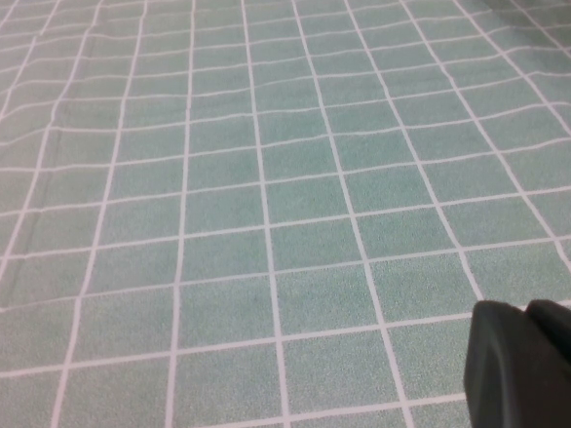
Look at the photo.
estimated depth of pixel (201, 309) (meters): 0.27
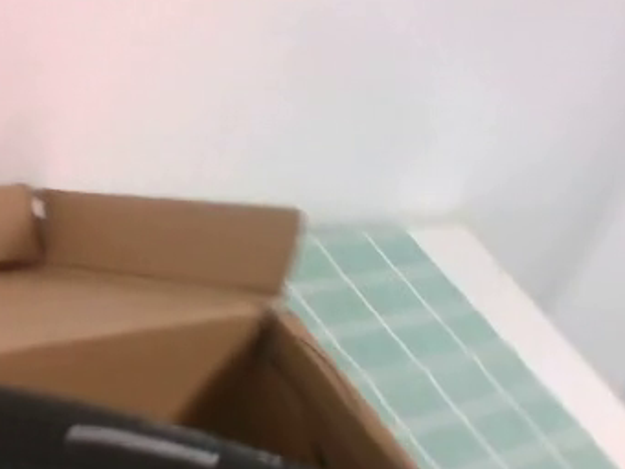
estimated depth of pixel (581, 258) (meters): 0.87
